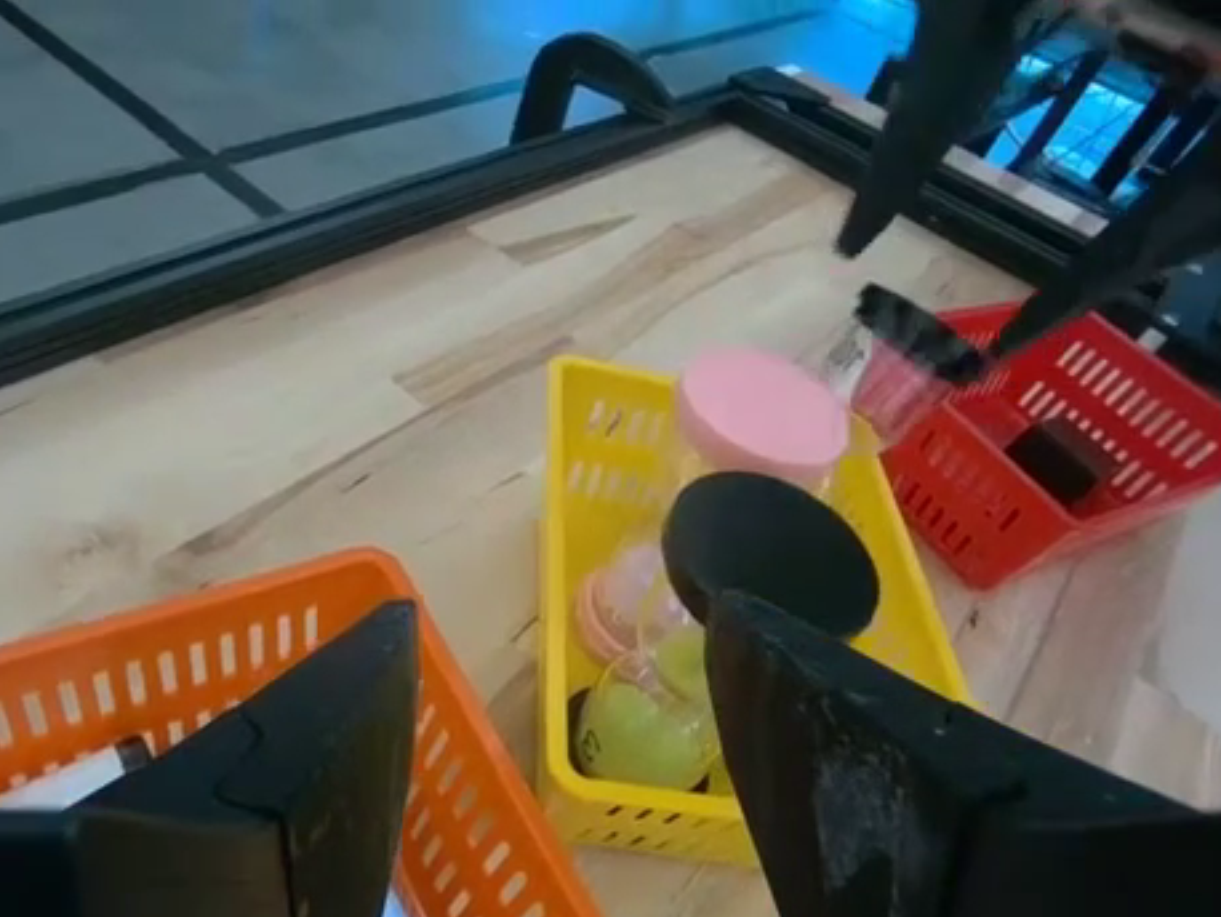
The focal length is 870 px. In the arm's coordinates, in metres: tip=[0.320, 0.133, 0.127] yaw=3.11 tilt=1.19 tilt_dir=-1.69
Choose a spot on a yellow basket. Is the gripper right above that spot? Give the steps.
Yellow basket: at (609, 401)
Spot straight below the gripper: below the picture
Gap right in the picture ~ 0.046 m
Gap up in the picture ~ 0.168 m
Picture right, in the arm's axes = (cos(yaw), sin(yaw)) = (cos(3.11), sin(3.11)) = (-1.000, 0.032)
Picture up, in the arm's axes = (-sin(yaw), cos(yaw)) = (-0.032, -1.000)
Move = gap right * picture right + gap up * picture up = 0.046 * (-1.000, 0.032) + 0.168 * (-0.032, -1.000) = (-0.051, -0.167) m
New position = tip + move = (0.320, 0.133) + (-0.051, -0.167) = (0.269, -0.034) m
Length of the move = sqrt((-0.051)**2 + (-0.167)**2) = 0.175 m
Lined up (within 0.02 m)? 0.175 >= 0.02, so no
